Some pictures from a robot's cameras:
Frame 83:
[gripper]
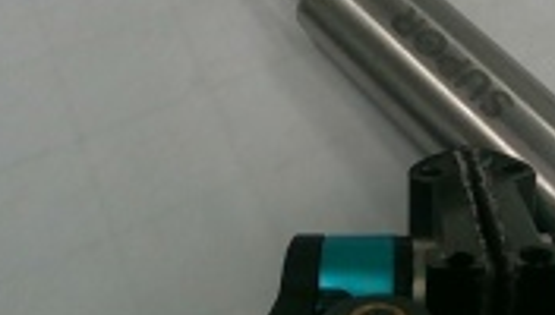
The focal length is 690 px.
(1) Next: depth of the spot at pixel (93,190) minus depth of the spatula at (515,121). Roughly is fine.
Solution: Along the depth axis, the spot at pixel (93,190) lies beyond the spatula at (515,121) by 26 mm.
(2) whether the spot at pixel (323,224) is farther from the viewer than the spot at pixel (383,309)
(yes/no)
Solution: Yes
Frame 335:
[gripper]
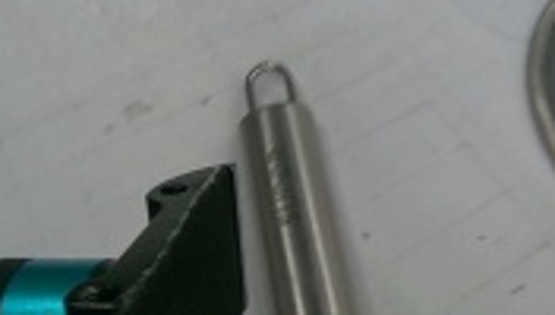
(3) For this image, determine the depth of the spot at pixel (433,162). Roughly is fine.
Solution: The distance from the camera to the spot at pixel (433,162) is 202 mm.
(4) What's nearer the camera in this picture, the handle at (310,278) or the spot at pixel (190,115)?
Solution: Comparing the handle at (310,278) and the spot at pixel (190,115), the smaller distance from the camera belongs to the handle at (310,278).
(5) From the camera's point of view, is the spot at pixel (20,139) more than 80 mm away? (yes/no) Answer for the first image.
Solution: Yes
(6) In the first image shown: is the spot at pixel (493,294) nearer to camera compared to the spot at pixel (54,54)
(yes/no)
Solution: Yes
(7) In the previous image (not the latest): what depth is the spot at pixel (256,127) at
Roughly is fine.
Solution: In camera coordinates, the spot at pixel (256,127) has a depth of 123 mm.
